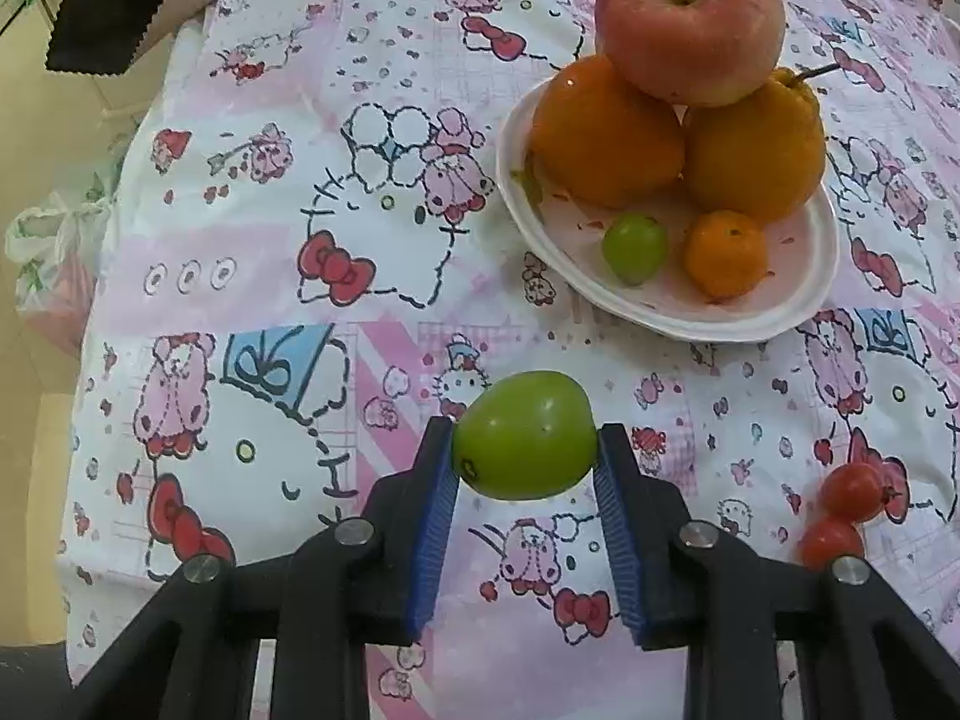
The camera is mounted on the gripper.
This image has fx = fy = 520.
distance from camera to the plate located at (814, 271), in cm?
24.7 centimetres

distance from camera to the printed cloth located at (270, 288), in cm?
22.4 centimetres

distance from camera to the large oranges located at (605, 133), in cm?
22.8 centimetres

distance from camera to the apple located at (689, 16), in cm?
16.8 centimetres

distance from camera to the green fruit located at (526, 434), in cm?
10.7 centimetres

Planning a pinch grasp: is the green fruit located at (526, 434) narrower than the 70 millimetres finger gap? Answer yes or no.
Yes

